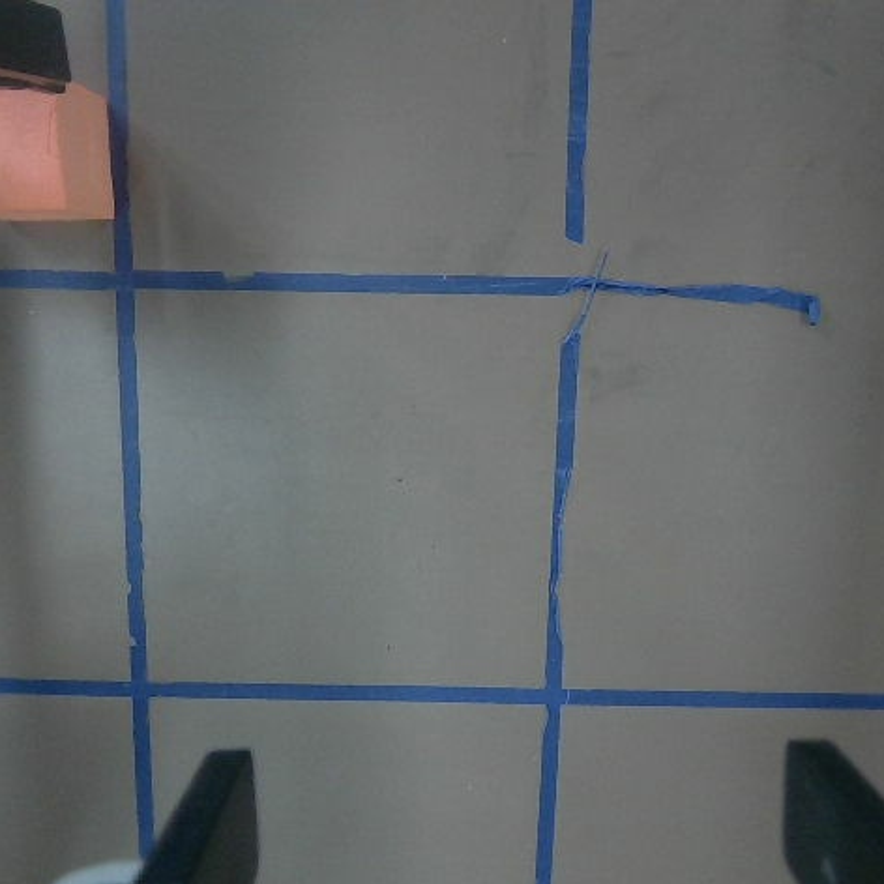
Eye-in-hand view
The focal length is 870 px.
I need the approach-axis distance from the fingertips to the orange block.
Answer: 259mm
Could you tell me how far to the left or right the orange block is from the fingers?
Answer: left 212mm
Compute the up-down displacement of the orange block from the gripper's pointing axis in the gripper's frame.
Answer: up 172mm
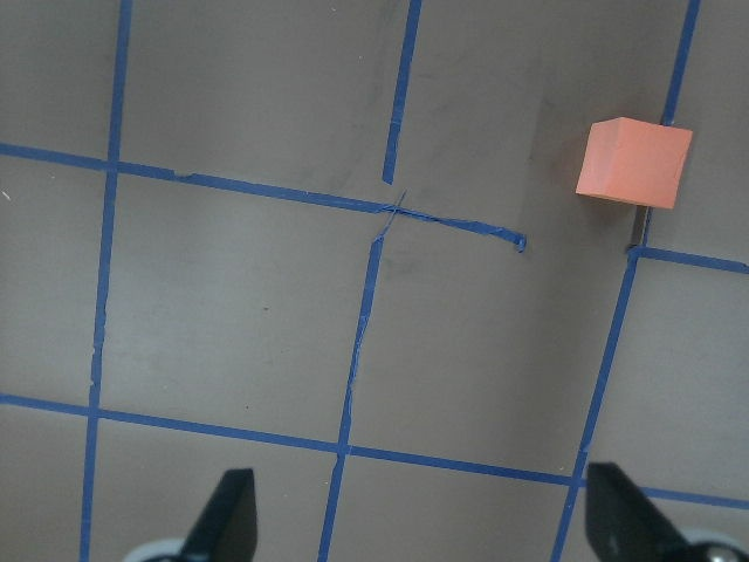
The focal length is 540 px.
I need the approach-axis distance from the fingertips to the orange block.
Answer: 285mm
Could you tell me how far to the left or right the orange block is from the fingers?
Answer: right 189mm
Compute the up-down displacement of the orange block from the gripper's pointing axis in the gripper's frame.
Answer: up 123mm
